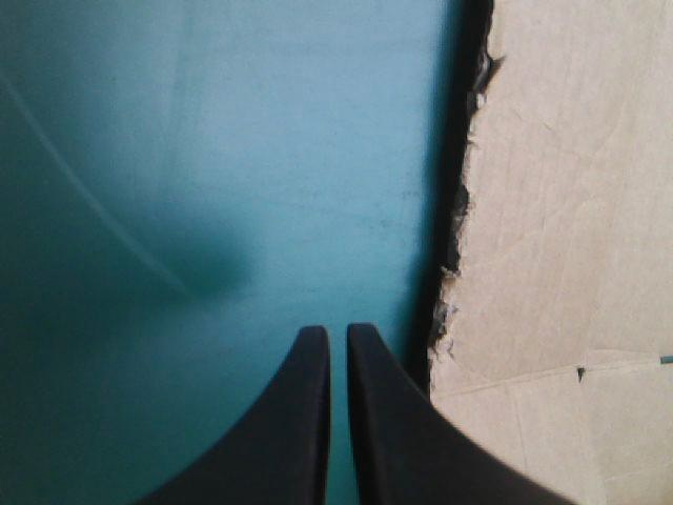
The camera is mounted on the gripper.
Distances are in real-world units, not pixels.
distance the spot at (555, 63) to the spot at (442, 122): 0.053m
the spot at (442, 122) depth beyond the spot at (243, 37): 0.035m
the spot at (233, 326) → the spot at (420, 110) length: 0.091m
distance from camera to the spot at (233, 326): 0.157m
the spot at (33, 437) to the spot at (402, 268) straight line: 0.119m
the spot at (33, 437) distance from viewpoint: 0.138m
depth of the spot at (420, 110): 0.171m
